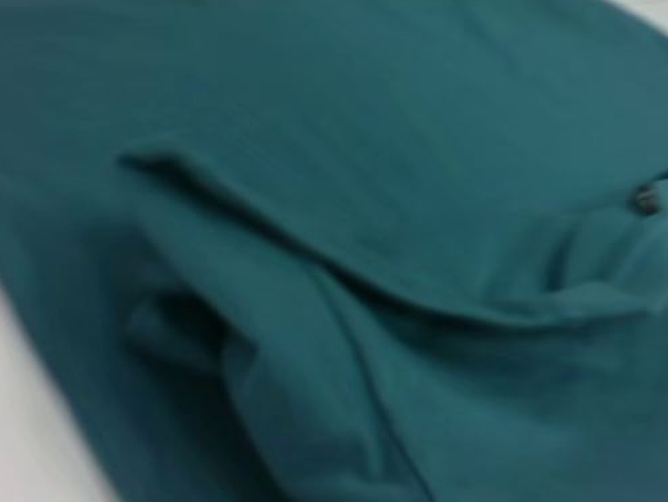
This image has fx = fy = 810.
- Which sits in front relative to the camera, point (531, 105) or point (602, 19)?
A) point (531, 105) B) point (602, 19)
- A
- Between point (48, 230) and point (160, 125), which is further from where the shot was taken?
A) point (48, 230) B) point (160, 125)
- B
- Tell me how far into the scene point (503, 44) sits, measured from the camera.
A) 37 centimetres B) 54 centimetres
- B
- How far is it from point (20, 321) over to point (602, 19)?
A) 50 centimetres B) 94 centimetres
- A
